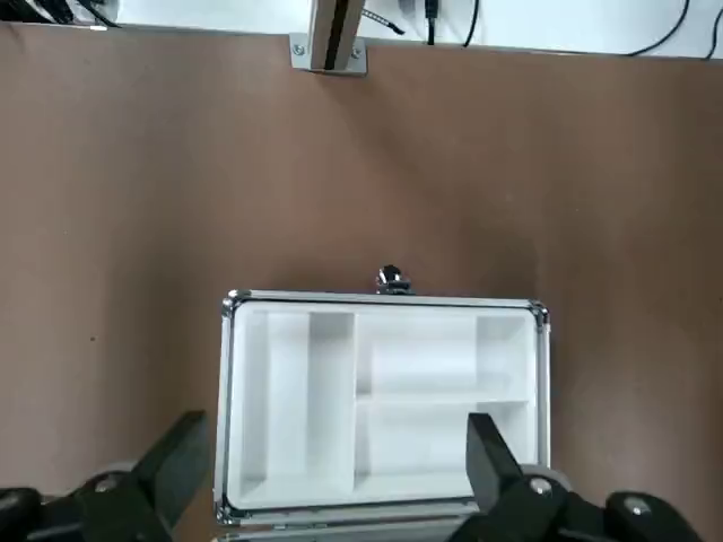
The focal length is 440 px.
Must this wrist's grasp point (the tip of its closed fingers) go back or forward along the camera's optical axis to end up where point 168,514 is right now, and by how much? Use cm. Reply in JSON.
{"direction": "back", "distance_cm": 4.4}

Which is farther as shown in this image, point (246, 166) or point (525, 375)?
point (246, 166)

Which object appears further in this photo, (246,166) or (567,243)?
(567,243)

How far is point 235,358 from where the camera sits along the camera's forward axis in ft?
1.01

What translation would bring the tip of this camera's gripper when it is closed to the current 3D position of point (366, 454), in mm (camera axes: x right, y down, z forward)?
(11, 92, 196)

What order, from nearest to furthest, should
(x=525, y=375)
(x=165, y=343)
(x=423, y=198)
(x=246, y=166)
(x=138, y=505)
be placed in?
(x=138, y=505), (x=525, y=375), (x=165, y=343), (x=246, y=166), (x=423, y=198)

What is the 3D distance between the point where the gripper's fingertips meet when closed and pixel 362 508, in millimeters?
196

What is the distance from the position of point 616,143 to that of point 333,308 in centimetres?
41.6

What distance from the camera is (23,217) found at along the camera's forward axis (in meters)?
0.39

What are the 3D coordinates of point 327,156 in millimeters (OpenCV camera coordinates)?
(-37, -124, 448)

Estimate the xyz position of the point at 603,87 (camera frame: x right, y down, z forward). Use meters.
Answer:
(0.287, -0.227, 0.519)

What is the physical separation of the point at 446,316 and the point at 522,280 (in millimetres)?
172

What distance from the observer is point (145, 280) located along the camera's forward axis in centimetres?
40.5

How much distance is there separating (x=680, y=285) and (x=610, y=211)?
4.86 inches

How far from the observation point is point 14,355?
380 millimetres

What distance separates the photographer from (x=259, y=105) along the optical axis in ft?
1.44

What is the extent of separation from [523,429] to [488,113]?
0.34 m

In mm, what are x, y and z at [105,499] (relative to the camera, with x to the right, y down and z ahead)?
(-54, 47, 91)

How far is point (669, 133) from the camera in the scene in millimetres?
531

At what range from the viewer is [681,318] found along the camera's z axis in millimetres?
510

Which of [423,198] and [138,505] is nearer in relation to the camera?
[138,505]

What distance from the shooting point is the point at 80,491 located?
3.75 inches

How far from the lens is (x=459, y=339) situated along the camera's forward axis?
1.223 ft

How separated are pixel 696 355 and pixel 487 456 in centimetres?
53.9

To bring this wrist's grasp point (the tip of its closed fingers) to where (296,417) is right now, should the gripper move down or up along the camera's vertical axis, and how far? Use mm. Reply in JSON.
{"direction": "down", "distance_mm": 60}

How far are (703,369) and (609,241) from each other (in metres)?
0.19

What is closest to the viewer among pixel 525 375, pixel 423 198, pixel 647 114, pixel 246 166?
pixel 525 375
